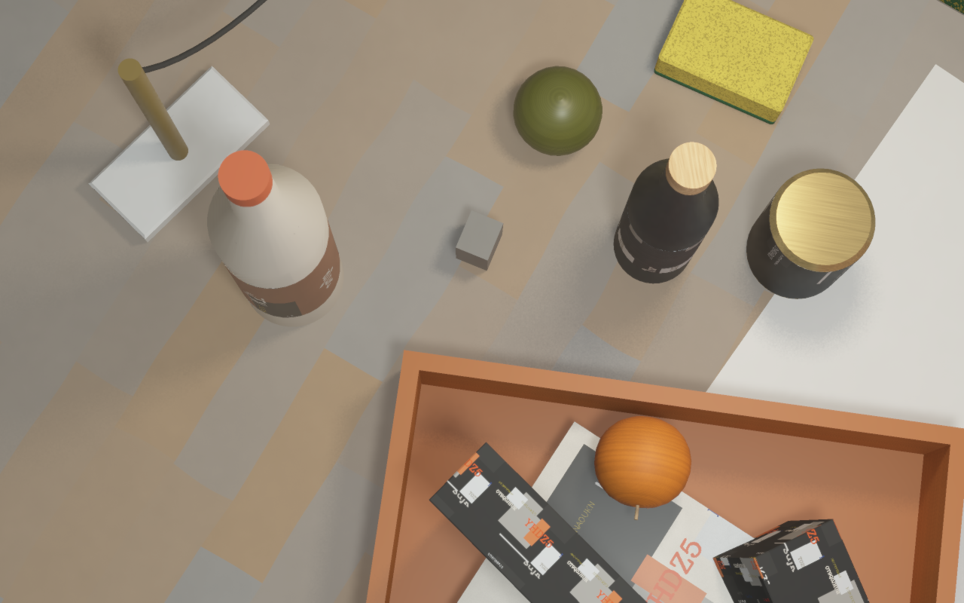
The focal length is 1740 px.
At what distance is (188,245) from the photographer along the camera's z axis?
1315mm

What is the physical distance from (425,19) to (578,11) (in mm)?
118

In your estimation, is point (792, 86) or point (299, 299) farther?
point (792, 86)

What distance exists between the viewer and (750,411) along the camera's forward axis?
1221 mm

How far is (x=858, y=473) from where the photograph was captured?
4.218 ft

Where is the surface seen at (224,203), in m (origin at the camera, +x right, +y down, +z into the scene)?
(-0.161, -0.061, 1.091)

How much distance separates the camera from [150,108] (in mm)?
1181

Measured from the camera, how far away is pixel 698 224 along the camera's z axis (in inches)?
45.85

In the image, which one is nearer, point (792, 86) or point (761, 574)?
point (761, 574)

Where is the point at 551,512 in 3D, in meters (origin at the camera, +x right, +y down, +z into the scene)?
(0.042, 0.128, 1.061)

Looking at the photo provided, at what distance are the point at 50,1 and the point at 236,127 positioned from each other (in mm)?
183

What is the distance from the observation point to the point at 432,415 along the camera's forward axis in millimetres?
1290

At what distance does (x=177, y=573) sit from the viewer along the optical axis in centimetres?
127.0

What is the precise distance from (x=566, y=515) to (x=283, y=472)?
212 mm

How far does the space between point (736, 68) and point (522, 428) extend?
1.026 feet

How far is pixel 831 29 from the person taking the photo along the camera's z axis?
53.22 inches

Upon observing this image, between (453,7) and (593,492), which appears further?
(453,7)
